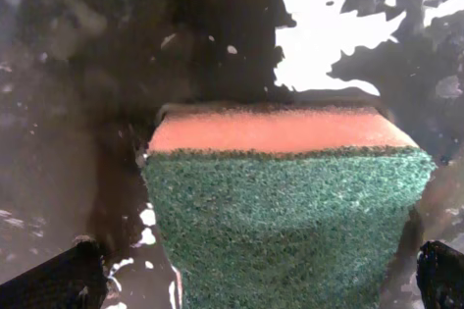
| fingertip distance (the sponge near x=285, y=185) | 4 centimetres |
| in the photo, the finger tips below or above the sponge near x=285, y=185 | below |
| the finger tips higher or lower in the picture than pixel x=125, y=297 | higher |
